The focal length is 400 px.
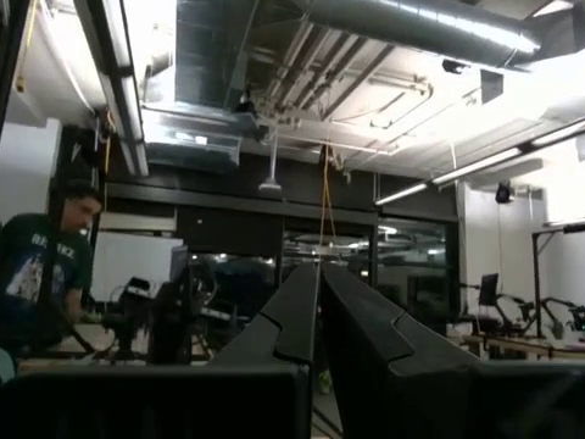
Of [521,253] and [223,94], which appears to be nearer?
[223,94]

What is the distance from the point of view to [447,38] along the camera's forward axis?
2208 millimetres

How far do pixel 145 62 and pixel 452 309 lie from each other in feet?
14.327

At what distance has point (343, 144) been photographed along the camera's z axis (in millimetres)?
4434

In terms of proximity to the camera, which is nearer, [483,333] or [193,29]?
[193,29]

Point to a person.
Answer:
[28, 274]

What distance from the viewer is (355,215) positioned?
5118 millimetres

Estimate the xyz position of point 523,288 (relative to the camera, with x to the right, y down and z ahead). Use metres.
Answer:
(2.703, 0.806, 4.656)

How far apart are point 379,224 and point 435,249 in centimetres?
79.8

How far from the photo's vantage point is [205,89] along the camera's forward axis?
3233 mm

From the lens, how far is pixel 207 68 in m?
2.942

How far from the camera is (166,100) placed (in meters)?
3.531

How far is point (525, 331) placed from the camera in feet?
10.985

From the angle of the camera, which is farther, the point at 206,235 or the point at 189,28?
the point at 206,235

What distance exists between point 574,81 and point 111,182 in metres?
4.567

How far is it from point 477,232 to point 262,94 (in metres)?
3.165

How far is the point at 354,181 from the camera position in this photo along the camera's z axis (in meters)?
5.217

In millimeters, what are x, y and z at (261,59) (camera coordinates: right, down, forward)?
(-243, -1250, 3079)
